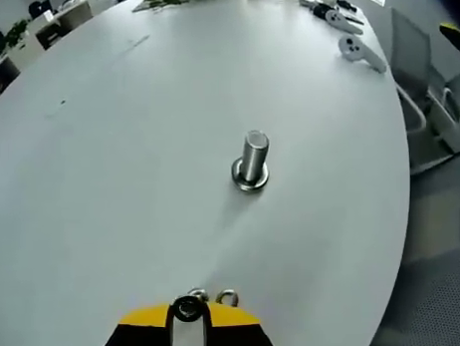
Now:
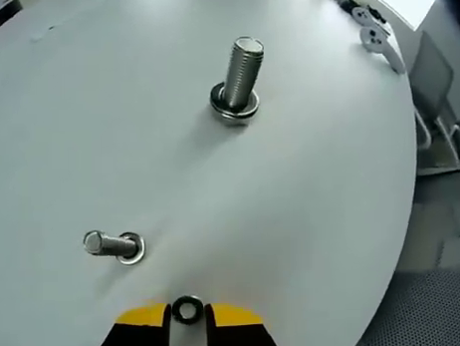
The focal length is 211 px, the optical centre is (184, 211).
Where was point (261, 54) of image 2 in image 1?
[266, 147]
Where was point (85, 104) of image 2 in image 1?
[129, 188]
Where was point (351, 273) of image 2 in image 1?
[358, 282]
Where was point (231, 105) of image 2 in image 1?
[248, 180]
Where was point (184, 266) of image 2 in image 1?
[234, 304]
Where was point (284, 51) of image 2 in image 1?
[278, 100]
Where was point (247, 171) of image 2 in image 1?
[267, 227]
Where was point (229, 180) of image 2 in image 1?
[256, 238]
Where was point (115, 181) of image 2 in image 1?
[174, 253]
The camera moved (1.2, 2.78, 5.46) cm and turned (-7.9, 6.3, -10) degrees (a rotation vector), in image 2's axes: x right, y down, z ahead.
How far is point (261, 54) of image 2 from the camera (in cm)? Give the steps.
In image 1: (266, 147)
Lens distortion: too large to triangulate
Estimated depth ≈ 8.6 cm
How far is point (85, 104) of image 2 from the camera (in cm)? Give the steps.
In image 1: (129, 188)
Lens distortion: too large to triangulate
Estimated depth ≈ 15.2 cm
